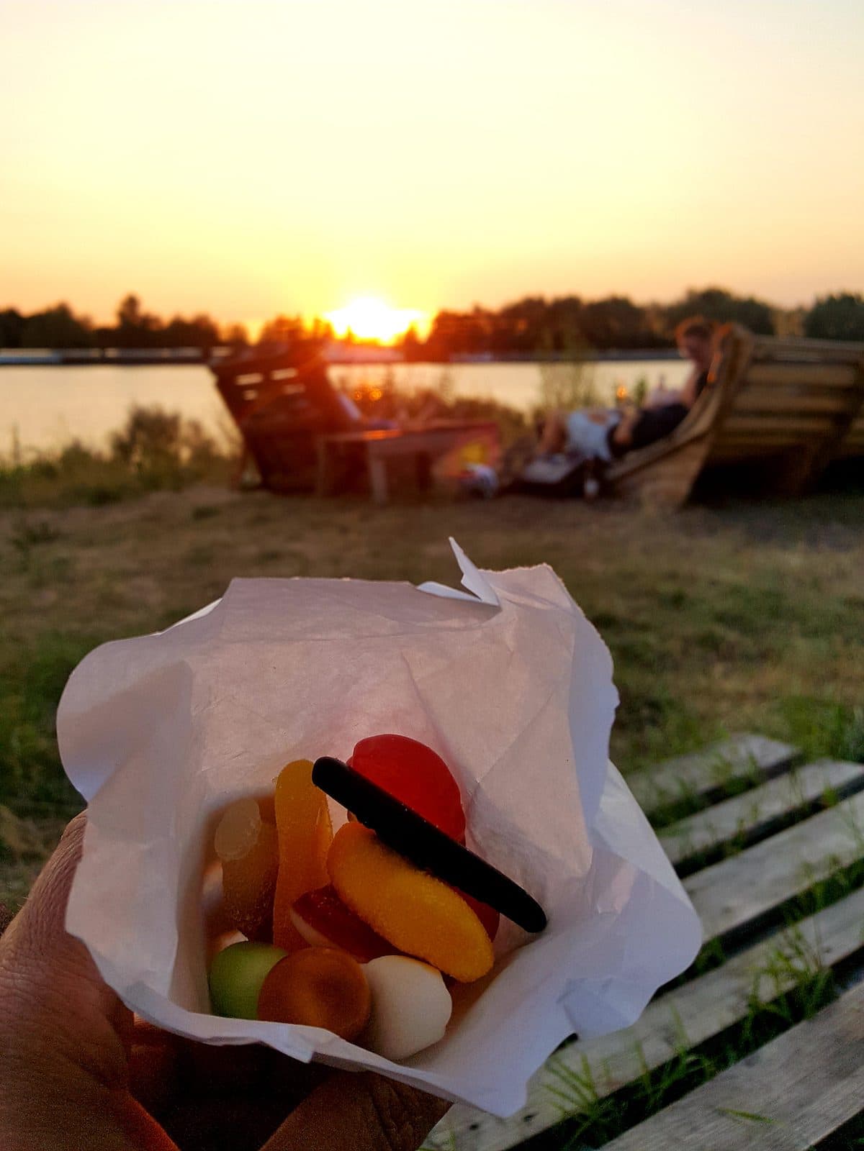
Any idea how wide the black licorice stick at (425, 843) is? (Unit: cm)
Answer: roughly 0.9 cm
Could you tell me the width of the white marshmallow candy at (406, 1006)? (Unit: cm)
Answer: The white marshmallow candy at (406, 1006): about 2.2 cm.
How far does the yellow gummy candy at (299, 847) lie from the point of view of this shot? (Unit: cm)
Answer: Looks like 33.1 cm.
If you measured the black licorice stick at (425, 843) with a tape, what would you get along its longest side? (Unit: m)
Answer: Looks like 0.060 m.
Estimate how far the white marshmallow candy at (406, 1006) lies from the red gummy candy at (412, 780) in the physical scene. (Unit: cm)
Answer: Around 5.3 cm, point to point.
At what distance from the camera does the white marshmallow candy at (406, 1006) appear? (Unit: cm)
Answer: Somewhere near 30.0 cm.
